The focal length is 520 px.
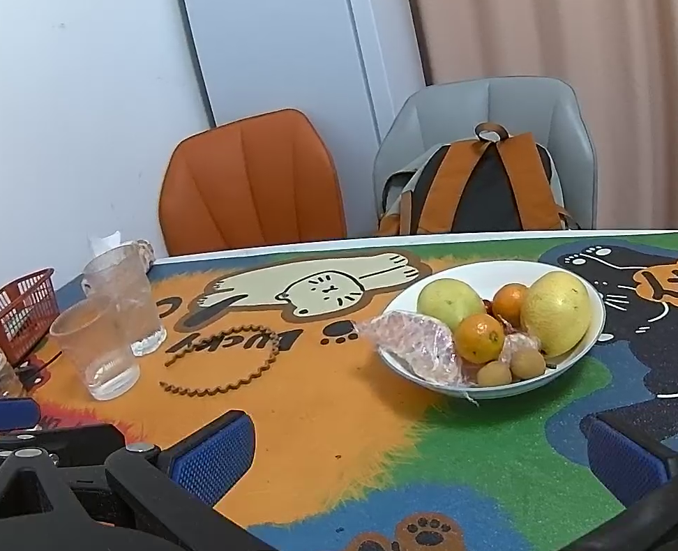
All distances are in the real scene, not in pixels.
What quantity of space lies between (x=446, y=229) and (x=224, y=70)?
84.8cm

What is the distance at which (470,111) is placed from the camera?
3.417 ft

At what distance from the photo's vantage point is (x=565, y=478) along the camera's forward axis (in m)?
0.312

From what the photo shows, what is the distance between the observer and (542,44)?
57.03 inches

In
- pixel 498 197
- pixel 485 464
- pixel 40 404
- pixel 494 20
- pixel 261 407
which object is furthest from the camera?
pixel 494 20

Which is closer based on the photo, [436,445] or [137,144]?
[436,445]

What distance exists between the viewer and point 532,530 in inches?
11.24

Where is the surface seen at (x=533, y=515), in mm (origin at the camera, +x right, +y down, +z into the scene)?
(122, 157, 295)

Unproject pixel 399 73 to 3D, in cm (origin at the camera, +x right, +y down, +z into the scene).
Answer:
(15.1, -55.0, 133.7)

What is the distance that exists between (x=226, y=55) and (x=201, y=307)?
3.008 feet

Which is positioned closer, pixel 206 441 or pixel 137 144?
pixel 206 441

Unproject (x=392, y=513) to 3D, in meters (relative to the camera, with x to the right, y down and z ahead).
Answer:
(0.033, 0.164, 0.332)

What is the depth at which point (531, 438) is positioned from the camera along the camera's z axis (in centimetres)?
35.6

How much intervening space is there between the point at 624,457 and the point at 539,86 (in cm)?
100.5

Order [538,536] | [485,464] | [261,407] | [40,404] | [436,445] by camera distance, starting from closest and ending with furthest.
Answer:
1. [538,536]
2. [485,464]
3. [436,445]
4. [261,407]
5. [40,404]

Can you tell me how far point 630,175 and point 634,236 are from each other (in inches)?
43.86

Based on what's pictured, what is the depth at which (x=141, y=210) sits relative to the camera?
1242mm

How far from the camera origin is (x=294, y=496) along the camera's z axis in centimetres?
36.8

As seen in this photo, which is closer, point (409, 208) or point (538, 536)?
point (538, 536)

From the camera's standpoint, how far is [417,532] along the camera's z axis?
31.2 cm

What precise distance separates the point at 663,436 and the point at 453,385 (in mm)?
166

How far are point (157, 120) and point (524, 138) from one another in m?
0.928

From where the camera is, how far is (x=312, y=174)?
4.206 ft
